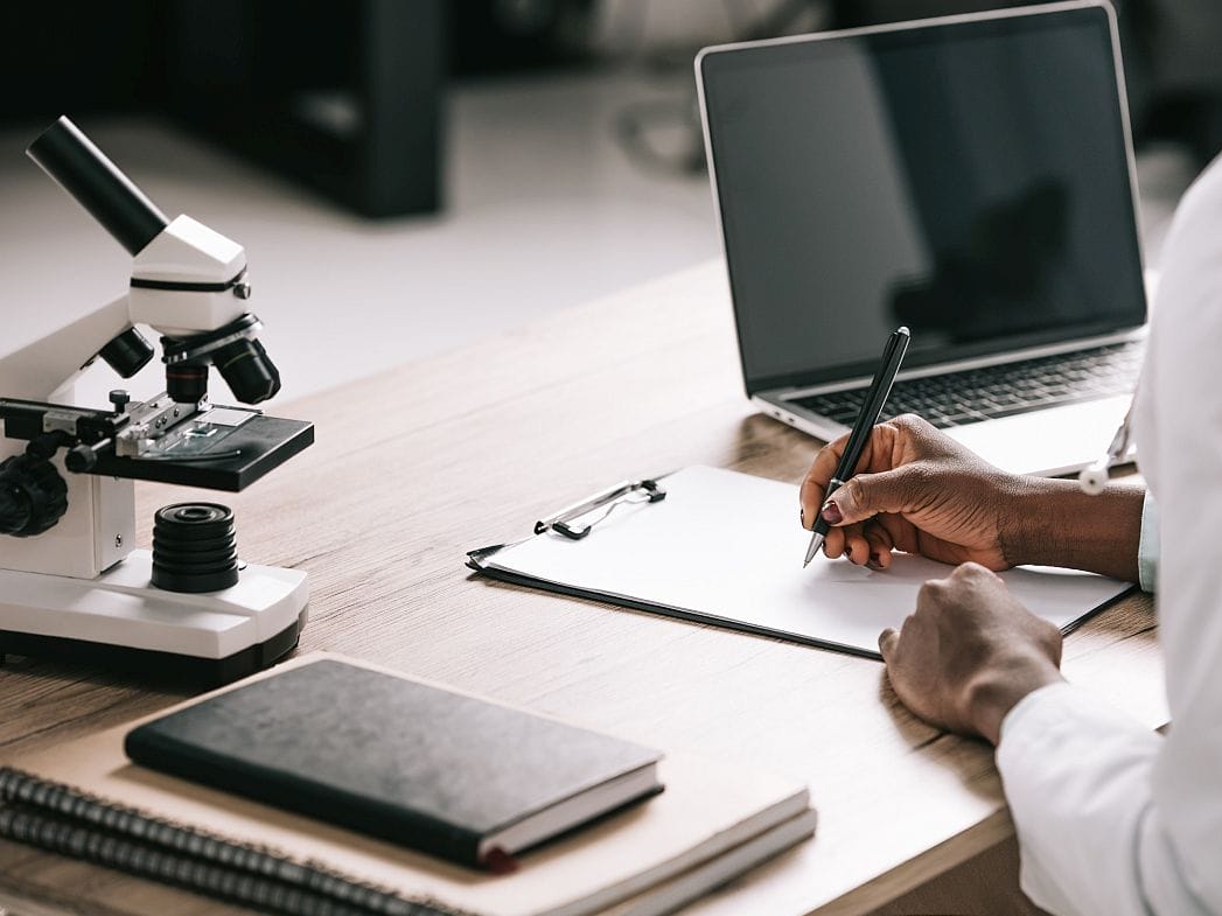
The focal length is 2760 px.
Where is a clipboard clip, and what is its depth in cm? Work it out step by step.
Location: (596, 505)
Edges: (535, 533), (660, 484)
Size in pixels = sqrt((660 - 535)^2 + (533 - 484)^2) = 134 px
Physical size ≈ 7.6 cm
Distance = focal length * physical size / size in pixels = 2760 * 7.6 / 134 = 156.5 cm
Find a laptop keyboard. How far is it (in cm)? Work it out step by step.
Location: (997, 386)
Edges: (793, 400), (1140, 364)
Size in pixels = sqrt((1140 - 793)^2 + (400 - 364)^2) = 349 px
Physical size ≈ 22.6 cm
Distance = focal length * physical size / size in pixels = 2760 * 22.6 / 349 = 178.7 cm
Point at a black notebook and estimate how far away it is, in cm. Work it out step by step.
Location: (399, 760)
Edges: (126, 735), (660, 789)
Size in pixels = sqrt((660 - 126)^2 + (789 - 735)^2) = 537 px
Physical size ≈ 23.8 cm
Distance = focal length * physical size / size in pixels = 2760 * 23.8 / 537 = 122.3 cm
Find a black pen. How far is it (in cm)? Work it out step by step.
Location: (861, 428)
Edges: (803, 566), (906, 328)
Size in pixels = sqrt((906 - 803)^2 + (566 - 328)^2) = 259 px
Physical size ≈ 14.3 cm
Distance = focal length * physical size / size in pixels = 2760 * 14.3 / 259 = 152.4 cm
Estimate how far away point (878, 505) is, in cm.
148.3
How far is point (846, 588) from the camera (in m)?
1.473
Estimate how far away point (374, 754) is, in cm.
122.8
